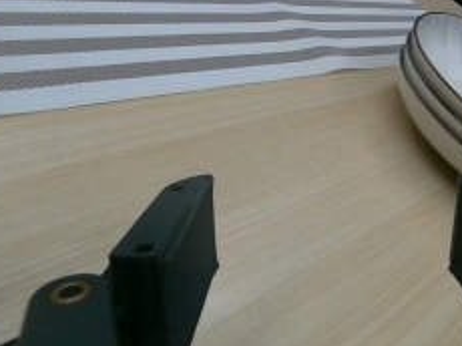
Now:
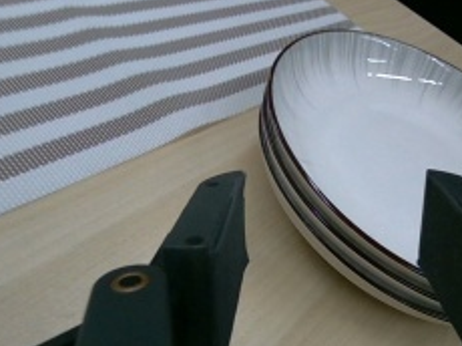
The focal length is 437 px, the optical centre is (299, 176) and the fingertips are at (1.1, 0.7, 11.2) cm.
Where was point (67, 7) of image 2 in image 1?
out of view
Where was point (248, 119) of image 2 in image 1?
[380, 72]
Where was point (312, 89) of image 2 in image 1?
[433, 53]
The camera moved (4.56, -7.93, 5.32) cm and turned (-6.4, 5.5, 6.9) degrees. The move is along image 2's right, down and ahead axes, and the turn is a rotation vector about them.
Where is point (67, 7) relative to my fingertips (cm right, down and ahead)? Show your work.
Match in image 1: out of view, so can't triangulate
Estimated depth ≈ 25.2 cm
Right of the camera ≈ -13.5 cm
Down from the camera ≈ -9.9 cm
Offset = (right, down, depth) - fingertips = (-13.5, -9.9, 25.2) - (1.1, 0.7, 11.2) = (-14.6, -10.6, 14.0) cm
Between the fingers? no
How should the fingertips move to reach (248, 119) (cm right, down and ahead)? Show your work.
Match in image 1: (380, 72)
Lens distortion: small
With the camera's turn undone = (380, 72) rotated by (6.4, -5.5, -6.9) degrees = (323, 14)
Disparity in y = 14 - 119 = -105 px
Pixels from centre = 14 - 176 = -162 px
Depth = (focal length × move down - pixels from centre × move ahead) / disparity = (437 × (-7.93) - (-162) × 5.32) / (-105) = (-3465.41 - (-861.84)) / (-105) = -2603.57 / (-105) = 24.8 cm
Right of the camera = (x - centre x) × depth / focal length = (248 - 299) × 24.8 / 437 = -2.9 cm
Down from the camera = (y - centre y) × depth / focal length = (119 - 176) × 24.8 / 437 = -3.2 cm
Offset = (right, down, depth) - fingertips = (-2.9, -3.2, 24.8) - (1.1, 0.7, 11.2) = (-4.0, -3.9, 13.6) cm
Between the fingers? no
